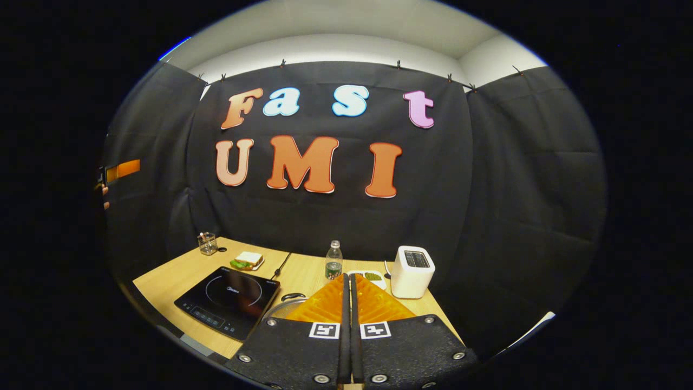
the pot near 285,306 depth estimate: 0.357m
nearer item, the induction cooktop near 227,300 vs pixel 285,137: the induction cooktop near 227,300
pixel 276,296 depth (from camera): 0.439m
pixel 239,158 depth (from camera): 0.750m
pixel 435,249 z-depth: 0.834m
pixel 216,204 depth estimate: 0.771m
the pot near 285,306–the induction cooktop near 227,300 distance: 0.172m
